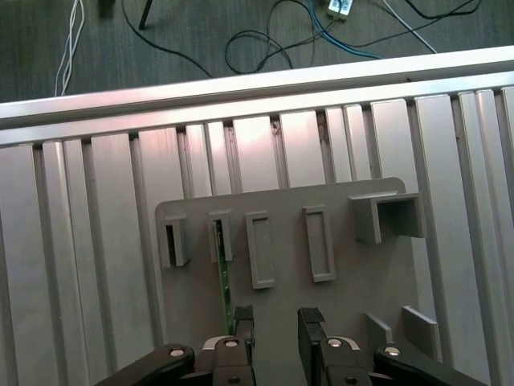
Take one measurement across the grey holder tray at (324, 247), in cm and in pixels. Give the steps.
True span ≈ 20.4 cm
Edge pixels: (165, 300), (414, 273)
Apparent span = √((414 − 165)² + (300 − 273)²) = 250 px
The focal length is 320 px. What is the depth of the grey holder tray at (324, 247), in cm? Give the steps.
Depth = focal length × true span / apparent span = 320 × 20.4 / 250 = 26.1 cm
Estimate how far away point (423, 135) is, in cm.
27.3
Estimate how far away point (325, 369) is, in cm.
9.3
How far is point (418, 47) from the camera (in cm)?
114.0
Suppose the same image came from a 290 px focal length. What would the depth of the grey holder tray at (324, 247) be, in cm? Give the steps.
Depth = focal length × true span / apparent span = 290 × 20.4 / 250 = 23.7 cm
